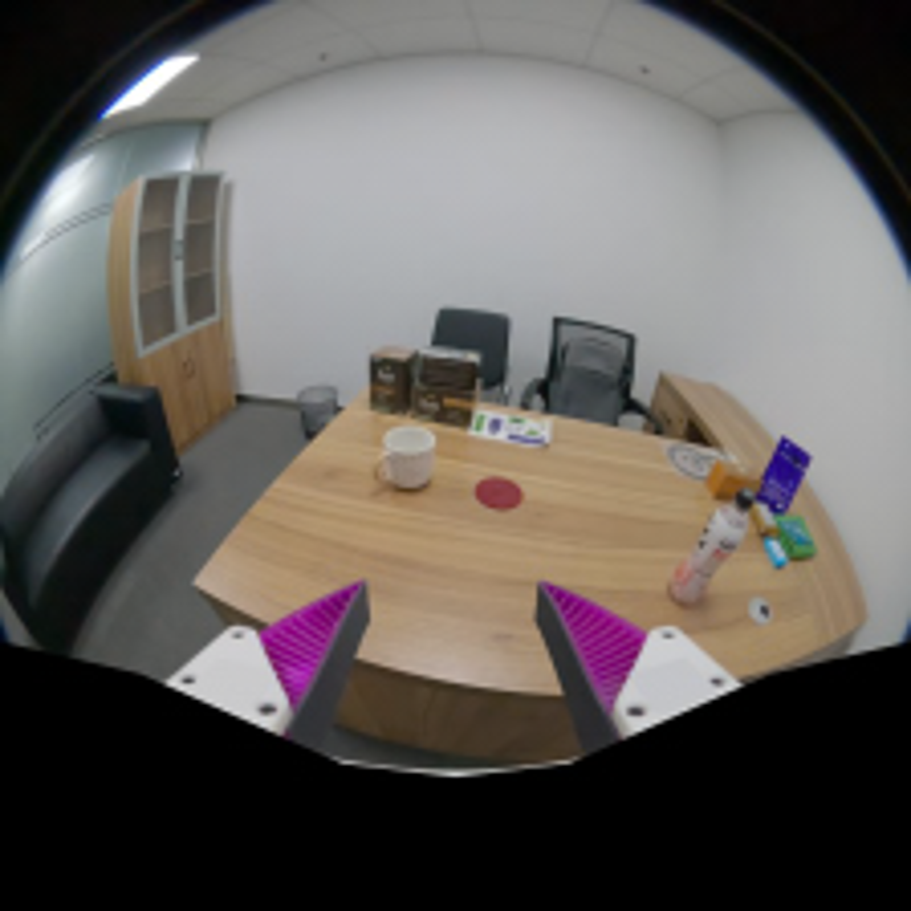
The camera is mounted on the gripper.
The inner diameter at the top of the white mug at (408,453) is 9 centimetres.
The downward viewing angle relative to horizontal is 33 deg.
